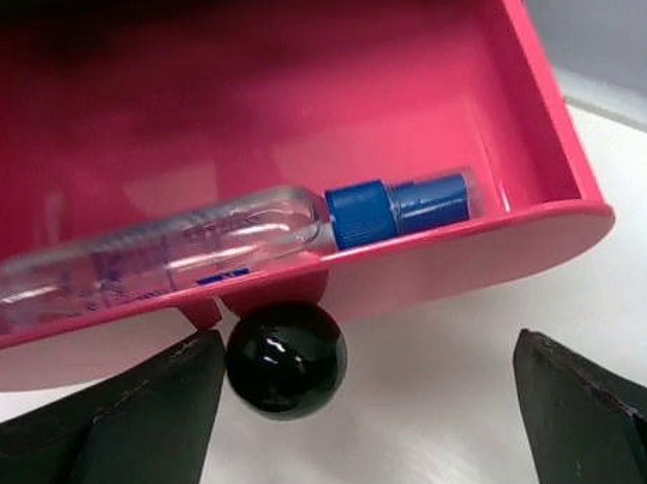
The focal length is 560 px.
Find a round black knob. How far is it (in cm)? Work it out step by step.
Location: (287, 359)
Edges: (225, 360), (346, 360)
Apparent size = 346 − 225 = 121 px
Real size ≈ 2.9 cm
Depth = focal length × real size / apparent size = 560 × 2.9 / 121 = 13.4 cm
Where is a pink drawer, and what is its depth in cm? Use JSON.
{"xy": [273, 85], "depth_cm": 20.1}
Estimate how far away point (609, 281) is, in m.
0.28
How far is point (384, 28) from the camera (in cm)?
20.0
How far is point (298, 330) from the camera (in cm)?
13.1
